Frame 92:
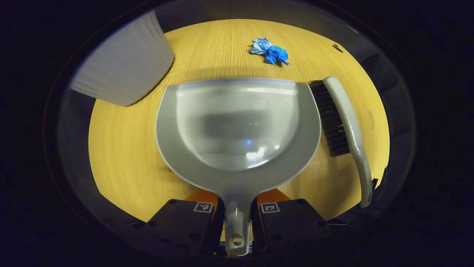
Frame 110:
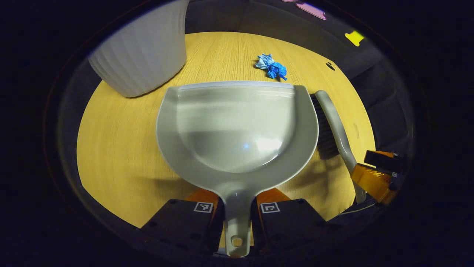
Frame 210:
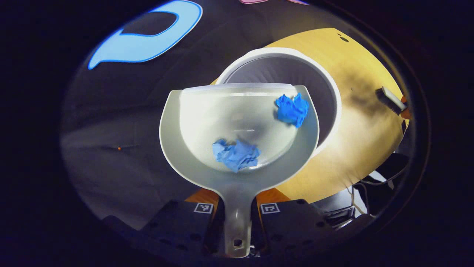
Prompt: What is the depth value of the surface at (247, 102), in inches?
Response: About 5.7 inches from the camera.

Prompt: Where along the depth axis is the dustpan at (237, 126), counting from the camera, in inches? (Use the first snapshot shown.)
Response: That's 5.8 inches.

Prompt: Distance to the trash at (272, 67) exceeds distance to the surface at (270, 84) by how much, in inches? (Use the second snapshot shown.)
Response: Close to 2.2 inches.

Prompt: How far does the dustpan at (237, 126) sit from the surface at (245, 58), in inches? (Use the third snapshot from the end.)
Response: The distance is about 5.8 inches.

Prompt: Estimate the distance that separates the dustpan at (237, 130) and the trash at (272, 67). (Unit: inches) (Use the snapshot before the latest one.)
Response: That's roughly 6.9 inches.

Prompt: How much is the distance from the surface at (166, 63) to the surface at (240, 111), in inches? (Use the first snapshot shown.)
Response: Estimated: 6.6 inches.

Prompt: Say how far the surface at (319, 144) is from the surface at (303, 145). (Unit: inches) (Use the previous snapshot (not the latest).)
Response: My estimate is 3.7 inches.

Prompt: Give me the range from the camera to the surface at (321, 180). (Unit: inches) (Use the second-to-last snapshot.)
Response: Roughly 6.4 inches from the viewpoint.

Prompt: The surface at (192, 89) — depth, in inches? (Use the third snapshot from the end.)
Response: Maybe 5.7 inches.

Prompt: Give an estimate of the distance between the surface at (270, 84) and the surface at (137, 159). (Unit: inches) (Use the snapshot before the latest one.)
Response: Around 9.1 inches.

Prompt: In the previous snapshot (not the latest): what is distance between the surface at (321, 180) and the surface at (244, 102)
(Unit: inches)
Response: Roughly 8.2 inches.

